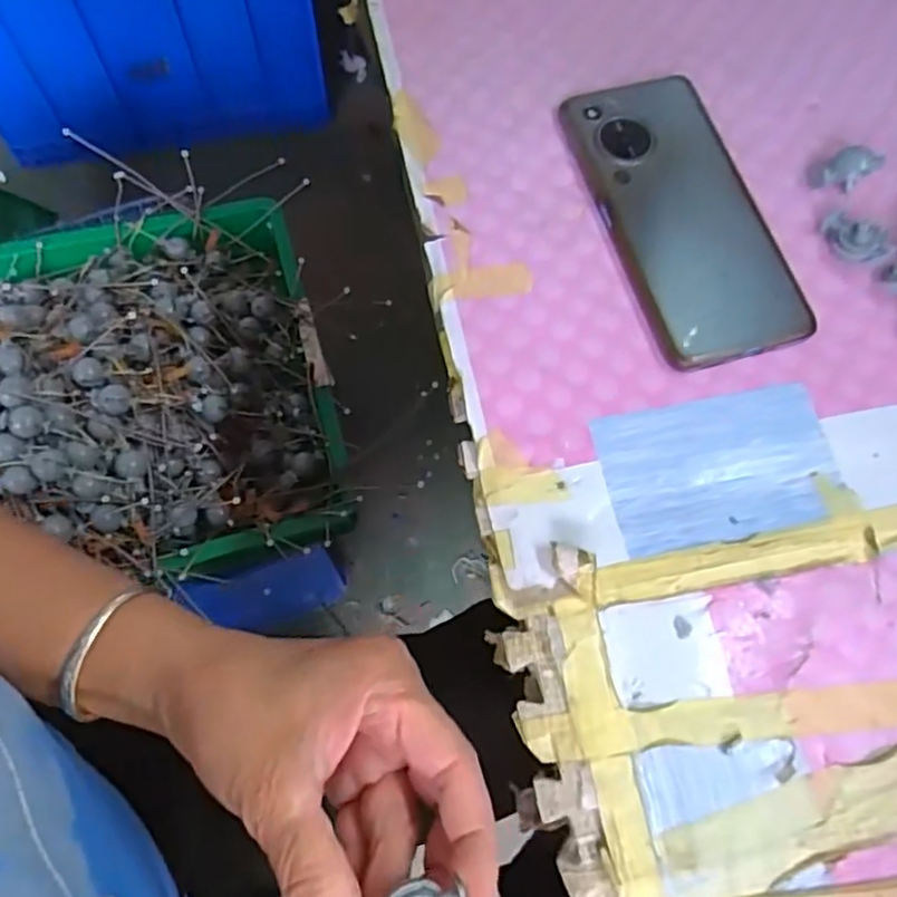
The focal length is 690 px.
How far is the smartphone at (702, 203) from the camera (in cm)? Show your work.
Edge pixels: (622, 86), (747, 356)
Actual size parallel to the image plane: about 15.4 cm
Size in pixels = sqrt((747 - 622)^2 + (356 - 86)^2) = 298 px
Distance from the camera = focal length * actual size / size in pixels = 690 * 15.4 / 298 = 35.7 cm
